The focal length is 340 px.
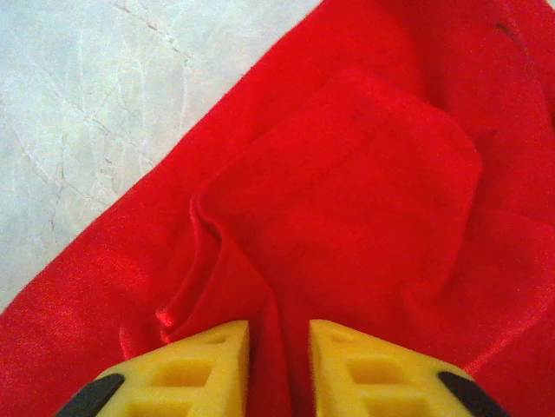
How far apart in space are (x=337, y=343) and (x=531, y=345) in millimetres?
51

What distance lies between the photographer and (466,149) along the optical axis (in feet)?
0.307

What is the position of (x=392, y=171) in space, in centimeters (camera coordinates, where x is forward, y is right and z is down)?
(9.7, 3.4, -1.1)

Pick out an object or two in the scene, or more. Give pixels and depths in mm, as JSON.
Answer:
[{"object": "shirt", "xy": [364, 174], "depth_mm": 98}]

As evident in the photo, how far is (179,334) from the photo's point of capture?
88 mm

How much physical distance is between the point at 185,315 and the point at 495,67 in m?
0.113

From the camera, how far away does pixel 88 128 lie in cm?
12.5

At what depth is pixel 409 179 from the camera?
3.77 inches

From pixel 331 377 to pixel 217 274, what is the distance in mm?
43

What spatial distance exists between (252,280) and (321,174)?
0.118ft

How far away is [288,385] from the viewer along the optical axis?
0.088 meters

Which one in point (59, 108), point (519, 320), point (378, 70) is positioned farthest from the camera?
point (59, 108)

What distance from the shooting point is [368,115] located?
0.100 m

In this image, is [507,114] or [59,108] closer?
[507,114]

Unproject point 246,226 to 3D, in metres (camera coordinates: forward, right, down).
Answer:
(0.100, -0.008, 0.005)

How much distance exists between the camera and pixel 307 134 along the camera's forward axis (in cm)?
10.2

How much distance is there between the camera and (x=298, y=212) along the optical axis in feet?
0.325
